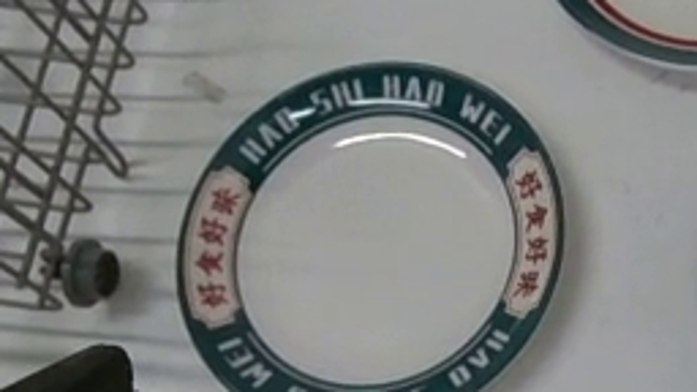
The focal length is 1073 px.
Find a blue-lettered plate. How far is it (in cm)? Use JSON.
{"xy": [376, 254], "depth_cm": 54.4}
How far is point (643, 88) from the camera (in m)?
0.558
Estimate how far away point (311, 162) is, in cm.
56.9
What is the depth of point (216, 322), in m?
0.535
